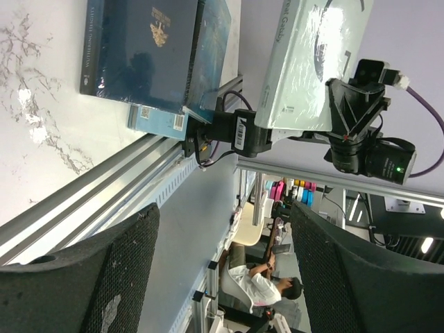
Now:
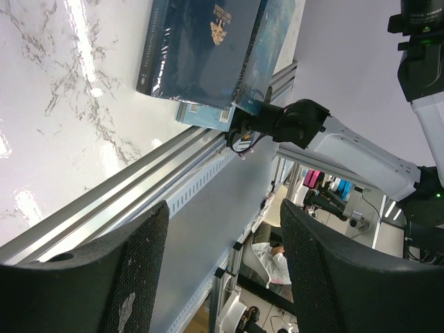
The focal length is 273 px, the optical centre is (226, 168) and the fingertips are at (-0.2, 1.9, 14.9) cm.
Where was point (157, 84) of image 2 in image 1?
[101, 84]
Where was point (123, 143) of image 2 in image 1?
[72, 150]
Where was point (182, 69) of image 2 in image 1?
[126, 69]
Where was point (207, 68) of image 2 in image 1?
[152, 69]
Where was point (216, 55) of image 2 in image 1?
[160, 57]
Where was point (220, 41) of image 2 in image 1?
[163, 44]
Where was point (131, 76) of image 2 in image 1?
[72, 77]
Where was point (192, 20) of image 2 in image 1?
[131, 21]
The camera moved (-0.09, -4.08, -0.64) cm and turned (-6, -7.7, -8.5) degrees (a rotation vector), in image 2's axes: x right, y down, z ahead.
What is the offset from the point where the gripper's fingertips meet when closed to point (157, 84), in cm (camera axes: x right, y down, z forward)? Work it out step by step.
Match in image 1: (101, 84)
Lens distortion: small
Corrected for the turn = (101, 84) rotated by (6, 7.7, 8.5) degrees = (154, 41)
Shift in y = 41 - 84 = -43 px
Pixels from centre = 41 - 168 = -127 px
Depth = (focal length * move down - pixels from centre * move ahead) / shift = (273 * (-4.08) - (-127) * (-0.64)) / (-43) = (-1113.84 - 81.28) / (-43) = -1195.12 / (-43) = 27.8 cm
Right of the camera = (x - centre x) * depth / focal length = (157 - 226) * 27.8 / 273 = -7.0 cm
Down from the camera = (y - centre y) * depth / focal length = (84 - 168) * 27.8 / 273 = -8.6 cm
From the fingertips = (right, down, depth) - fingertips = (-7.0, -8.6, 27.8) - (-0.2, 1.9, 14.9) = (-6.8, -10.5, 12.9) cm
Between the fingers? no
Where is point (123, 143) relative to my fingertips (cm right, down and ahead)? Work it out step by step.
Match in image 1: (72, 150)
Lens distortion: small
Corrected for the turn = (72, 150) rotated by (6, 7.7, 8.5) degrees = (121, 104)
Shift in y = 104 - 143 = -39 px
Pixels from centre = 104 - 168 = -64 px
Depth = (focal length * move down - pixels from centre * move ahead) / shift = (273 * (-4.08) - (-64) * (-0.64)) / (-39) = (-1113.84 - 40.96) / (-39) = -1154.8 / (-39) = 29.6 cm
Right of the camera = (x - centre x) * depth / focal length = (123 - 226) * 29.6 / 273 = -11.2 cm
Down from the camera = (y - centre y) * depth / focal length = (143 - 168) * 29.6 / 273 = -2.7 cm
From the fingertips = (right, down, depth) - fingertips = (-11.2, -2.7, 29.6) - (-0.2, 1.9, 14.9) = (-11.0, -4.6, 14.7) cm
Between the fingers? no
